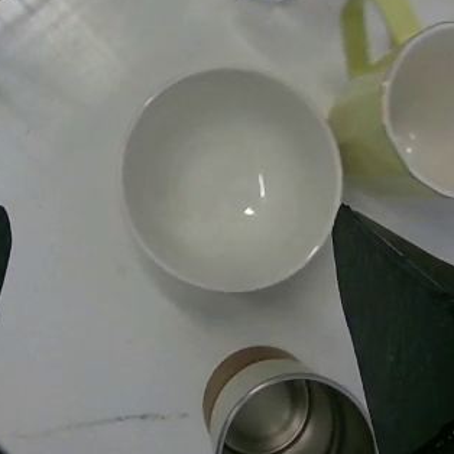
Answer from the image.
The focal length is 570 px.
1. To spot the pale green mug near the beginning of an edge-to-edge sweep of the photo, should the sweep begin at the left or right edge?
Right
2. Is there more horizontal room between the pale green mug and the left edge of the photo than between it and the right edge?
Yes
